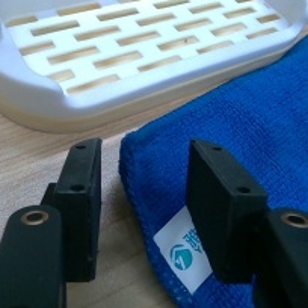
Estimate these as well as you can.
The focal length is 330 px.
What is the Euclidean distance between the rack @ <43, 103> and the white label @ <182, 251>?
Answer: 6.7 cm
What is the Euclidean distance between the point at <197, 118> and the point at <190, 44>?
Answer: 3.7 cm
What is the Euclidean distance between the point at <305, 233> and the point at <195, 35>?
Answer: 11.4 cm
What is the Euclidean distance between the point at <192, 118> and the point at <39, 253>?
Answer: 9.6 cm
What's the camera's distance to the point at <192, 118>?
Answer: 13.9 cm
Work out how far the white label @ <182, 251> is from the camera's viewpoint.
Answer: 10.7 cm
